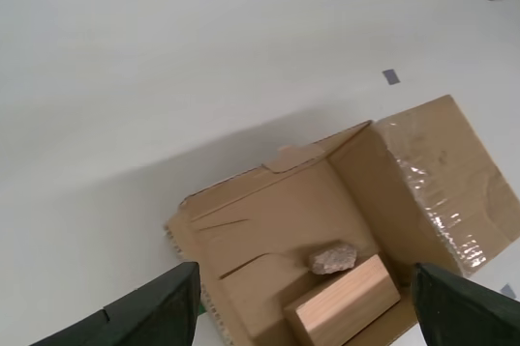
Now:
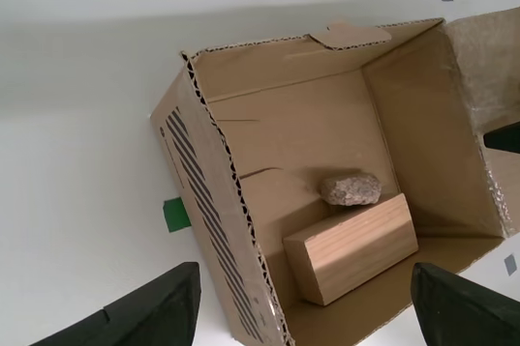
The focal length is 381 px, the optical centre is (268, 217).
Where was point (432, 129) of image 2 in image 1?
[388, 199]
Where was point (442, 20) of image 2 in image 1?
[370, 122]
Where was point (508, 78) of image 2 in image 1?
[430, 155]
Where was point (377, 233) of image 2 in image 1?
[358, 292]
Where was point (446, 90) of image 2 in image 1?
[388, 170]
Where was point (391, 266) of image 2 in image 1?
[378, 317]
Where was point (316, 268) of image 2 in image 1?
[309, 329]
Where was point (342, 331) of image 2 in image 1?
out of view
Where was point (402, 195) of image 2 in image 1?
[376, 256]
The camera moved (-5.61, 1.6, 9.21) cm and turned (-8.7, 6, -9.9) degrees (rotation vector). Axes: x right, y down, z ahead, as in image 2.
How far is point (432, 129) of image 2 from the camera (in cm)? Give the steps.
Match in image 1: (388, 199)
Lens distortion: small
Without the rotation = (388, 199) rotated by (8.7, -6, 9.9) degrees = (353, 159)
Parallax in x = 353 - 432 = -79 px
Pixels from centre = 353 - 268 = 85 px
Depth = (focal length * move right - pixels from centre * move ahead) / parallax = (381 * (-5.61) - 85 * 9.21) / (-79) = (-2137.41 - 782.85) / (-79) = -2920.26 / (-79) = 37.0 cm
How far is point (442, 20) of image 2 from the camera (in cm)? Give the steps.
Match in image 1: (370, 122)
Lens distortion: small
Without the rotation = (370, 122) rotated by (8.7, -6, 9.9) degrees = (352, 78)
Parallax in x = 352 - 442 = -90 px
Pixels from centre = 352 - 268 = 84 px
Depth = (focal length * move right - pixels from centre * move ahead) / parallax = (381 * (-5.61) - 84 * 9.21) / (-90) = (-2137.41 - 773.64) / (-90) = -2911.05 / (-90) = 32.3 cm
